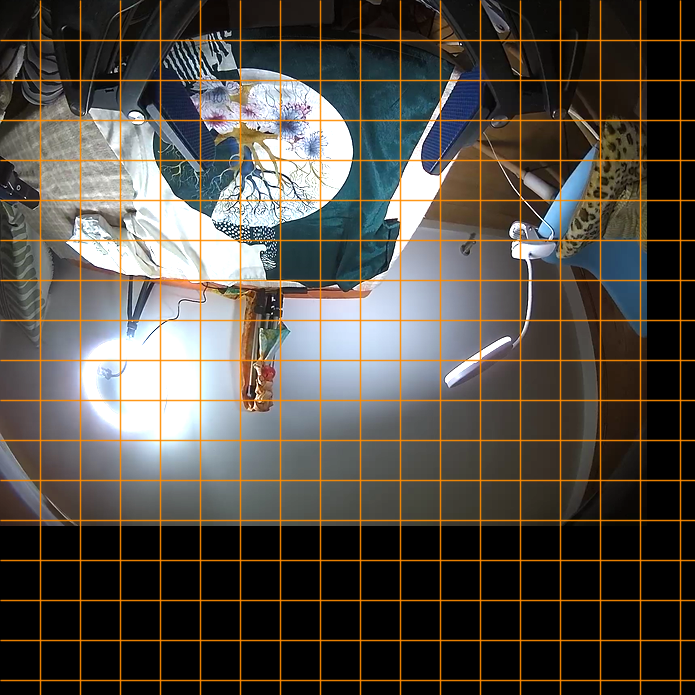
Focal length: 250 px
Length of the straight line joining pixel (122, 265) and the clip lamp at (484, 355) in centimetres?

It comes to 73.2 cm.

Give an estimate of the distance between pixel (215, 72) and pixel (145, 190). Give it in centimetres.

Somewhere around 24.1 cm.

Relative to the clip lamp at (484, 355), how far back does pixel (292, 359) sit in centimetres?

Around 41.2 cm deeper.

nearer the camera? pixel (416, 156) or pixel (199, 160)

That's pixel (199, 160).

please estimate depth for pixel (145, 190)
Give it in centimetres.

About 33.5 cm.

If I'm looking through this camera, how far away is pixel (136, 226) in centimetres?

That's 40.2 cm.

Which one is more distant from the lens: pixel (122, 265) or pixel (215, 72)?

Pixel (122, 265).

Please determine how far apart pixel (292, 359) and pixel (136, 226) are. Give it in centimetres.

Around 51.0 cm.

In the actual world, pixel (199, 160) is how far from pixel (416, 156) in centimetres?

approx 30.9 cm

